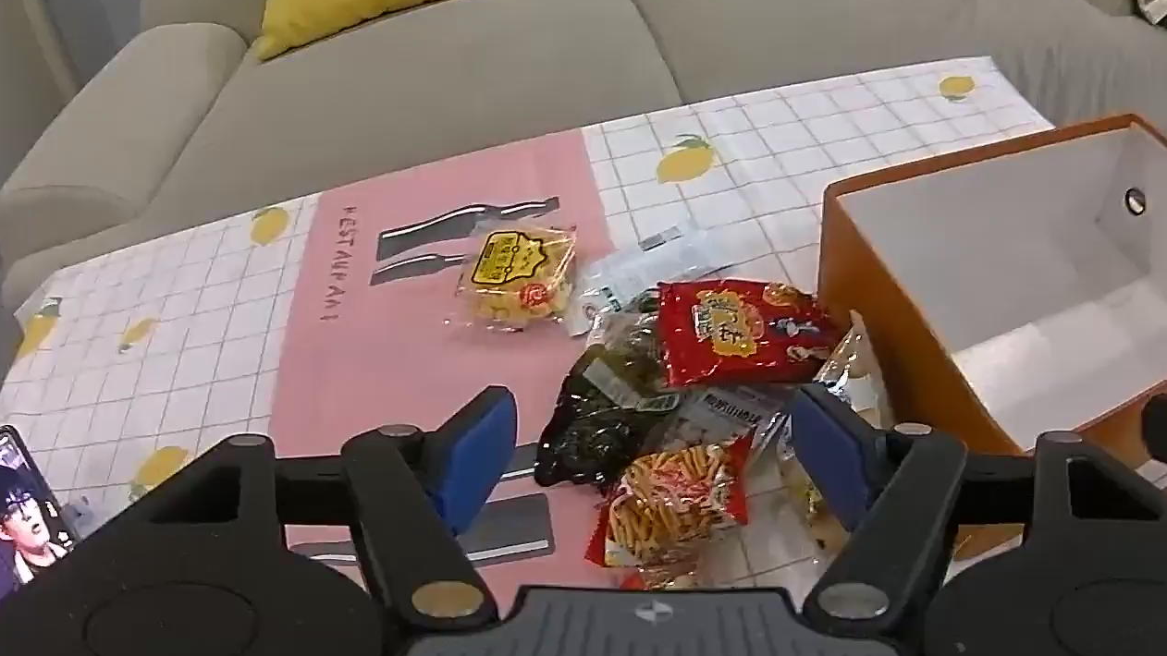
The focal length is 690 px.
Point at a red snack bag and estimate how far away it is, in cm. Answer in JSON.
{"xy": [723, 329], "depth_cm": 41.9}
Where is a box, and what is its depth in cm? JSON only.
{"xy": [1052, 279], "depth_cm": 47.2}
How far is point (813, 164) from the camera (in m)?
0.621
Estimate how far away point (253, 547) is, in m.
0.059
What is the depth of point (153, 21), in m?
1.109
